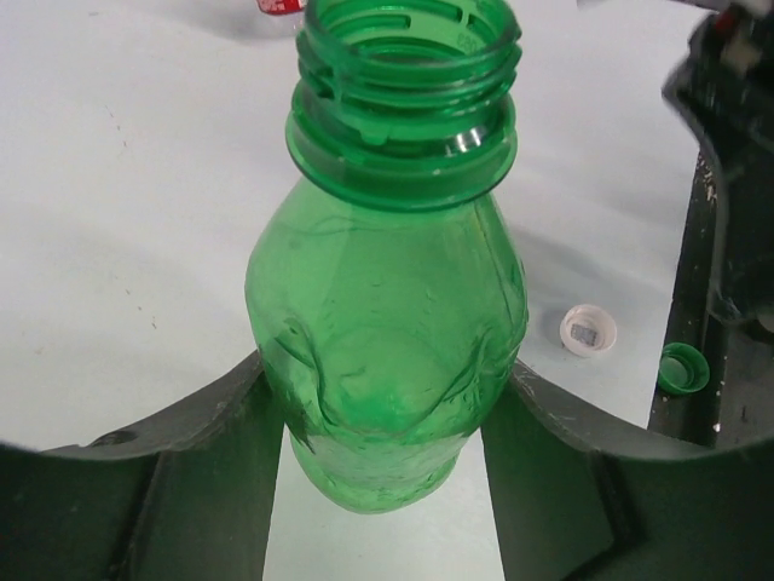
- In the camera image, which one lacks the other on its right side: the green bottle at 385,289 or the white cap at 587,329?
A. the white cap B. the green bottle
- A
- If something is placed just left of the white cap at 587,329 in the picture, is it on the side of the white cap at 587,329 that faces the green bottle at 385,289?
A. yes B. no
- A
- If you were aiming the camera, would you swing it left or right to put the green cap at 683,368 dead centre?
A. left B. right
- B
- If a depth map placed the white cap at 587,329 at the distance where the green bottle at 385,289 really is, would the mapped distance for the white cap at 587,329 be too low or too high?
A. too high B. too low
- B
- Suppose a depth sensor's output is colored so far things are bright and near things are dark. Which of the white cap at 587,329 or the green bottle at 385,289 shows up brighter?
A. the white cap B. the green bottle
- A
